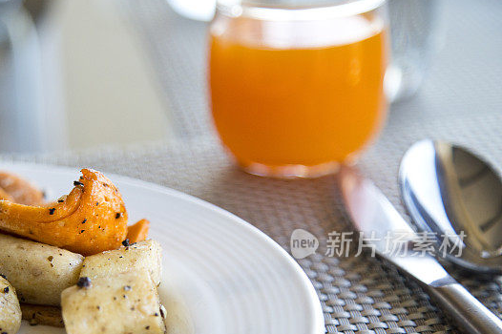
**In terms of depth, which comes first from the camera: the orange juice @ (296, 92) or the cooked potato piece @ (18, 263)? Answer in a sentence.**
Of the orange juice @ (296, 92) and the cooked potato piece @ (18, 263), the shallower in depth is the cooked potato piece.

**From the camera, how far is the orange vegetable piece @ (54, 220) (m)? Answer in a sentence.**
The orange vegetable piece @ (54, 220) is at a depth of 0.386 meters.

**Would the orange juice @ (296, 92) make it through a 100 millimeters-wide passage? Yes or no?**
yes

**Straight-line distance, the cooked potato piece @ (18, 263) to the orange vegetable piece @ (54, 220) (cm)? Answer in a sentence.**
In the real scene, the cooked potato piece @ (18, 263) and the orange vegetable piece @ (54, 220) are separated by 1.9 centimeters, point to point.

